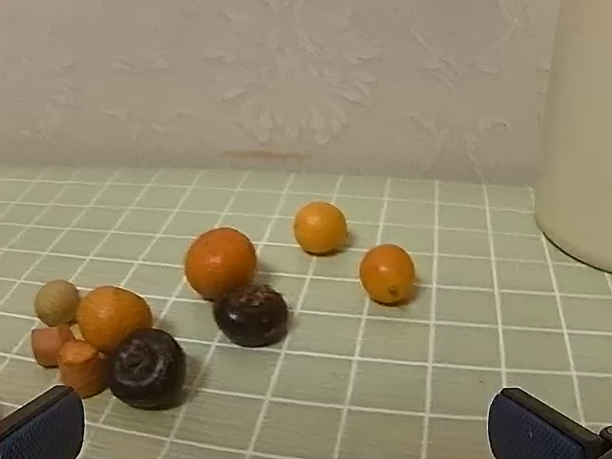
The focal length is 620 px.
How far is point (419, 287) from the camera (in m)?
0.36
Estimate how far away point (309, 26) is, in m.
0.46
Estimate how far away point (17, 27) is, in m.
0.51
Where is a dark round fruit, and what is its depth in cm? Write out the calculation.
Location: (249, 313)
Opposite edges: (217, 324), (286, 307)
Size in the image = sqrt((286 - 217)^2 + (324 - 307)^2) = 71 px
True size: about 3.7 cm
Depth = focal length * true size / size in the image = 620 * 3.7 / 71 = 32.3 cm
